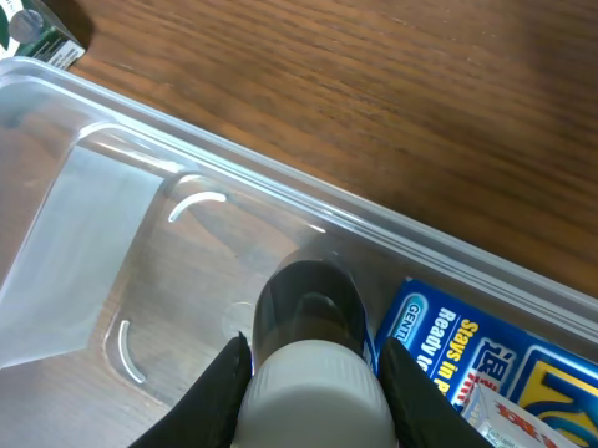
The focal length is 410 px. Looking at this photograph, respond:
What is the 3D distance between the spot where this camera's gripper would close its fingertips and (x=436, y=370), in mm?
62

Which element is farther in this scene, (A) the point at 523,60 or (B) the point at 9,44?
(B) the point at 9,44

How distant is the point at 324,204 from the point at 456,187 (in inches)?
2.35

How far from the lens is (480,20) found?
0.593 feet

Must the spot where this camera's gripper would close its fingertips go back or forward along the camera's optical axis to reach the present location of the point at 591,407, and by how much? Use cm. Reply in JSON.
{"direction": "forward", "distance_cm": 2.9}

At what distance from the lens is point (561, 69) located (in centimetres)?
17.1

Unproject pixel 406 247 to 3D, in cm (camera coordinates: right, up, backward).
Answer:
(4.8, -1.0, -17.7)

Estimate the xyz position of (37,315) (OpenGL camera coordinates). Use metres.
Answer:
(-0.103, -0.036, -0.164)

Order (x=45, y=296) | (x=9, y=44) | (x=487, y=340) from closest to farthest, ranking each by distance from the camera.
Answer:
(x=487, y=340), (x=45, y=296), (x=9, y=44)

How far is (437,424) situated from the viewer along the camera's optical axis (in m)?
0.058

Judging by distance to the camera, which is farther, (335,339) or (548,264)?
(548,264)

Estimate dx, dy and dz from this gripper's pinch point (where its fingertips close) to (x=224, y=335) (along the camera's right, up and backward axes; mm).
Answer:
(-39, -18, -99)

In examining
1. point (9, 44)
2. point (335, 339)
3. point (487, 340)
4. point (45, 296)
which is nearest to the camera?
point (335, 339)

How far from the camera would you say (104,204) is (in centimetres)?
17.3

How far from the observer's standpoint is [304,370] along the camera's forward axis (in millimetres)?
74

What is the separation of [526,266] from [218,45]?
182 mm

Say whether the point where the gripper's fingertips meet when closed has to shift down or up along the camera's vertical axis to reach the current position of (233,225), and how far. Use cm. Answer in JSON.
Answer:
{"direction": "up", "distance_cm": 3.4}

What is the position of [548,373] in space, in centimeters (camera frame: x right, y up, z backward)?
(8.2, -4.9, -12.7)

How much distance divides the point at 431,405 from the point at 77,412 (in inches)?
8.14

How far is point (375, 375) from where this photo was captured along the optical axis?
0.078 m

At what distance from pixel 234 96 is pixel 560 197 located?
0.158 m

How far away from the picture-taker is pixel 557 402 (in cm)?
12.6

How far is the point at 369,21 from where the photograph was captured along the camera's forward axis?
192 mm

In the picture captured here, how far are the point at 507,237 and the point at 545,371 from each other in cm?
6.1

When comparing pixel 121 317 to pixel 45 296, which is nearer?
pixel 45 296

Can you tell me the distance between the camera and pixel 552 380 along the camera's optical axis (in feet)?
0.417

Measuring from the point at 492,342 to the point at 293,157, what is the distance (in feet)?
0.383
